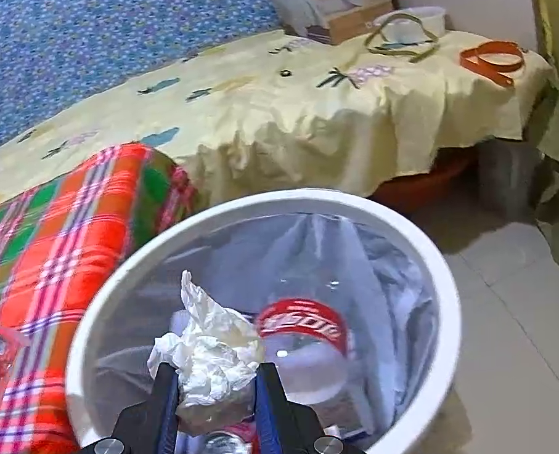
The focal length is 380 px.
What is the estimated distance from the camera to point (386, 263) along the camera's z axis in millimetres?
267

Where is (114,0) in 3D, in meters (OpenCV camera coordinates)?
(-0.588, -0.927, 1.210)

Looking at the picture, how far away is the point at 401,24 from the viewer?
3.098 feet

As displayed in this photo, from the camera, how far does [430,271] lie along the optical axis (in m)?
0.207

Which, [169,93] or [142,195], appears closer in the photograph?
[142,195]

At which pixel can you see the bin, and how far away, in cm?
(437, 268), 20.7 cm

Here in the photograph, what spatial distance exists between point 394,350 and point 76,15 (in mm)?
1570

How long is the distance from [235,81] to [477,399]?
0.949 metres

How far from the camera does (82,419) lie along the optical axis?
0.171 metres

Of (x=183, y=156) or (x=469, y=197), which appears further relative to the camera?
(x=469, y=197)

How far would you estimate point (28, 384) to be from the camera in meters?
0.202

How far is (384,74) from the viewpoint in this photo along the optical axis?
722 mm

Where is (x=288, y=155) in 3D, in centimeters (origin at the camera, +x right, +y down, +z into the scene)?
(1.7, -12.6, 66.9)

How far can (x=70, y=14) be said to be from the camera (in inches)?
46.29

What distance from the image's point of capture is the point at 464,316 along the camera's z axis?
761mm

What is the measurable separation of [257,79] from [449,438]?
0.895 meters

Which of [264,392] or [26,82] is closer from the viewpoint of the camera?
[264,392]

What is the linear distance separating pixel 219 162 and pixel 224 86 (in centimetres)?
40.4
